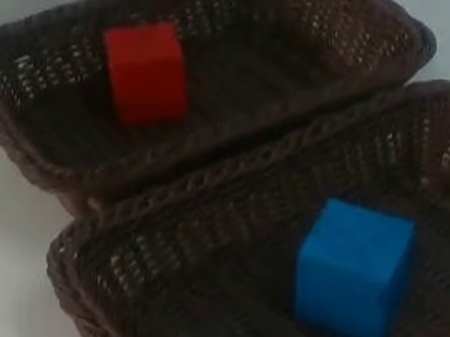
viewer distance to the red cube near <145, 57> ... 0.675 meters
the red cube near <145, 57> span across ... 0.050 meters
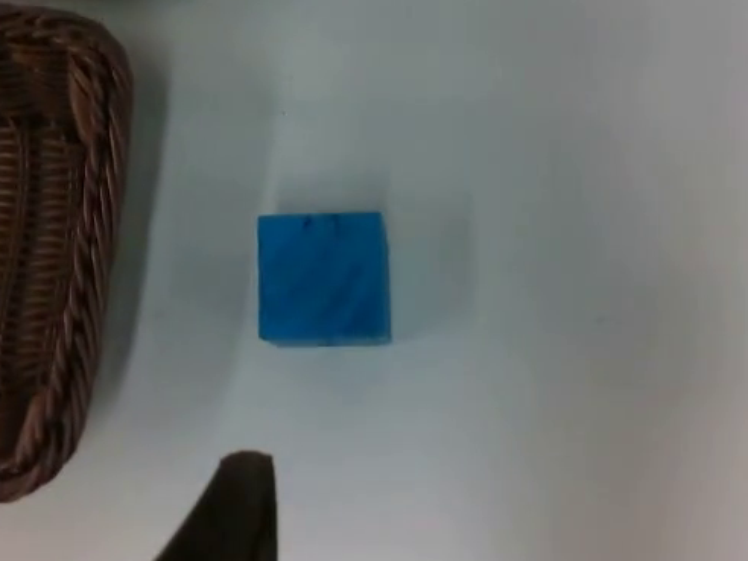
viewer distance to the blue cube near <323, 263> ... 0.360 meters
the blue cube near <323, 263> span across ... 0.050 meters
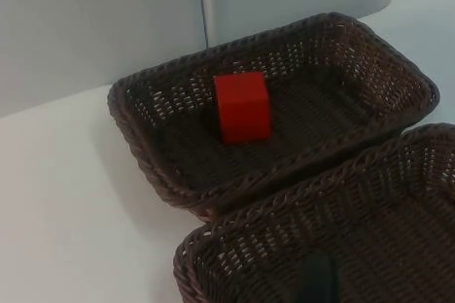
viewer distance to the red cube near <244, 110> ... 0.574 meters
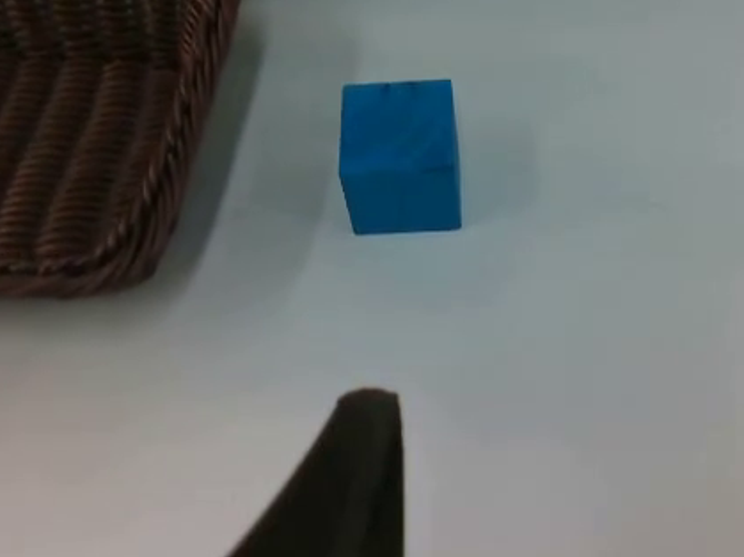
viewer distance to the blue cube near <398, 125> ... 0.462 meters
